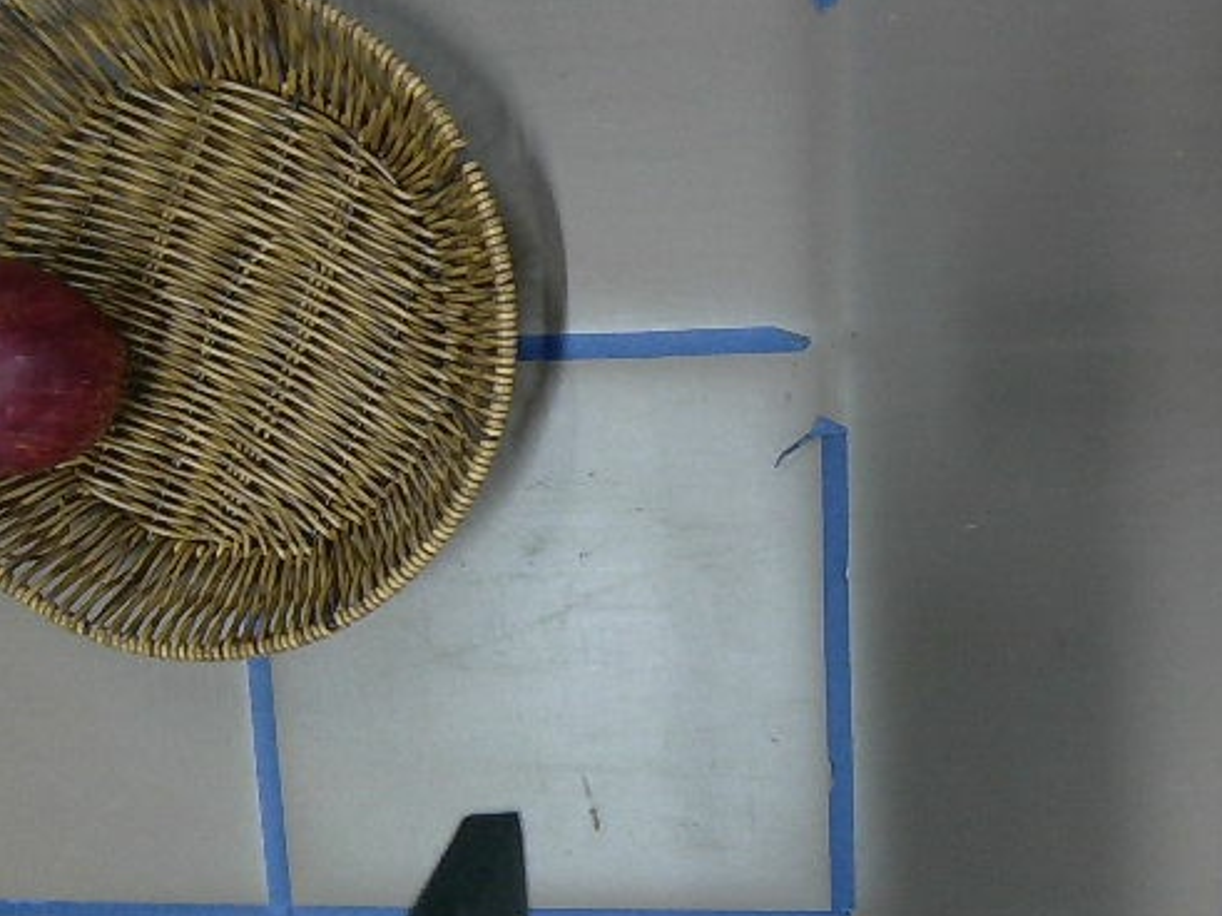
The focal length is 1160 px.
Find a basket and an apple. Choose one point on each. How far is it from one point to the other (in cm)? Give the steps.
Basket: pixel (185, 133), depth ≈ 43.0 cm
Apple: pixel (41, 357), depth ≈ 40.0 cm
Offset across the image ≈ 9.3 cm
Depth offset = 43.0 - 40.0 = 3.0 cm
Straight-line distance = √(offset across the image² + depth offset²) = √(9.3² + 3.0²) = 9.8 cm
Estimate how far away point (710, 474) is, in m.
0.444
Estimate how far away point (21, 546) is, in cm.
43.5
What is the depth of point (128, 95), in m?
0.427
